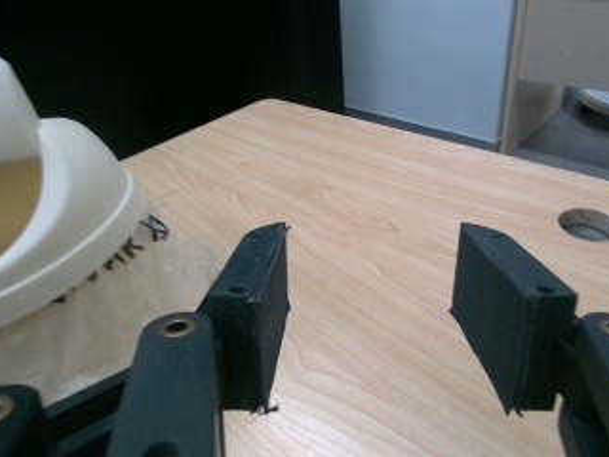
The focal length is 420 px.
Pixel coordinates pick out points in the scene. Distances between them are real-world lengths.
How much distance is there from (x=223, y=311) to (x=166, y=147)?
60.4cm

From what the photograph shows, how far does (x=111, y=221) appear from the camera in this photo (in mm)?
210

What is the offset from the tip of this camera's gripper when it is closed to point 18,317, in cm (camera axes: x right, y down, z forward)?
(-13.8, 3.1, 7.2)

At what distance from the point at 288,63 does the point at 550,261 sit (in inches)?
57.60

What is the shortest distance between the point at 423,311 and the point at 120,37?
1292mm

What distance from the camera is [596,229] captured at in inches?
13.30

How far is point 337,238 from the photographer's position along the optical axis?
389 mm

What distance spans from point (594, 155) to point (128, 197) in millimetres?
1724

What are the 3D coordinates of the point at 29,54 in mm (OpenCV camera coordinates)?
(-712, -453, 1129)

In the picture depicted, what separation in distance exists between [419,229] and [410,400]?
0.565 feet

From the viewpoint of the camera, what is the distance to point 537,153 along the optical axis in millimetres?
1533

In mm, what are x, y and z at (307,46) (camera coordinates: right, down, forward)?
(13, -697, 1586)

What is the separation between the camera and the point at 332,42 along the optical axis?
159.3 centimetres

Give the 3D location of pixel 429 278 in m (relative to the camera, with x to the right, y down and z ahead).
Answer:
(0.101, 0.041, 0.327)

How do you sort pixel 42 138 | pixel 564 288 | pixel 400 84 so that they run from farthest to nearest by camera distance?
pixel 400 84 > pixel 42 138 > pixel 564 288

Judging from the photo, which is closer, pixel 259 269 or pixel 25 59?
pixel 259 269

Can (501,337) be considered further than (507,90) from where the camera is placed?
No

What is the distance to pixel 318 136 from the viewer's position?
580 millimetres

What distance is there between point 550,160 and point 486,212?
53.17 inches

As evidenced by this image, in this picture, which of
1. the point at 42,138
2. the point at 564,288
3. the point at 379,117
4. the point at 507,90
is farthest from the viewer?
the point at 379,117

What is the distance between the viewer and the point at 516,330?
0.233 ft

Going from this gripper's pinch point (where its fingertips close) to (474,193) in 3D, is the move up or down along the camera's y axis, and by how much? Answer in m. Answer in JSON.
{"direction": "up", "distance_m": 0.043}

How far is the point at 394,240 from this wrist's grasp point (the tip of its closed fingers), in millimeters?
269

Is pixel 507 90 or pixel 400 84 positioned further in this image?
pixel 400 84

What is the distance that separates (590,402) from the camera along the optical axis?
2.31 inches

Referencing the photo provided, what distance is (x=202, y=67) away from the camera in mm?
1448

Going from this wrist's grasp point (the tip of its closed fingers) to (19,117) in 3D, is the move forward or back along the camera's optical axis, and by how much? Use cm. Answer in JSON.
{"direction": "forward", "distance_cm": 8.0}
